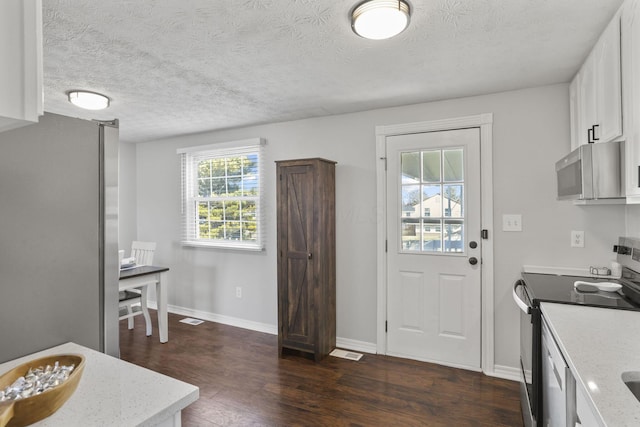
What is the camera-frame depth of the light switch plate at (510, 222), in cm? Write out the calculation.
Edge pixels: (502, 223), (522, 223)
True size parallel to the image plane ≈ 15.9 cm
Size in pixels = 522 - 502 = 20 px
Focal length ≈ 360 px
Depth = focal length × true size / size in pixels = 360 × 15.9 / 20 = 286.2 cm
